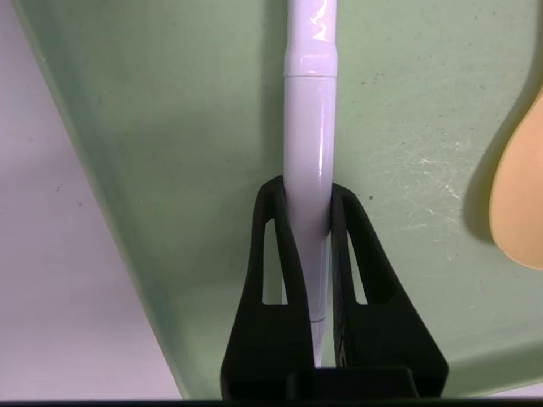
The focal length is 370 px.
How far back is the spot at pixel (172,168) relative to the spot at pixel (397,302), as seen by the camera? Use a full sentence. How much farther the spot at pixel (172,168) is than the spot at pixel (397,302) from the camera: 31 mm.
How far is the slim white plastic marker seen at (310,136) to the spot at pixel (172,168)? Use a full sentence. The straight-line distance between the slim white plastic marker seen at (310,136) and the spot at pixel (172,168) is 50 mm.
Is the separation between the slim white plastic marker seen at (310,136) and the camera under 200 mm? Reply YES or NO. YES.
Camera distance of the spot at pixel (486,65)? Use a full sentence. The photo places the spot at pixel (486,65) at a depth of 118 mm.
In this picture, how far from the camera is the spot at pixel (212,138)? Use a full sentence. Relative to the camera, the spot at pixel (212,138) sits at a depth of 124 mm.
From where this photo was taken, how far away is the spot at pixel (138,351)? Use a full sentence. The photo places the spot at pixel (138,351) at a depth of 149 mm.
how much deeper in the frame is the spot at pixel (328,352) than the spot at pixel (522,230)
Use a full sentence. Along the optical axis, the spot at pixel (328,352) is offset behind the spot at pixel (522,230) by 52 mm.
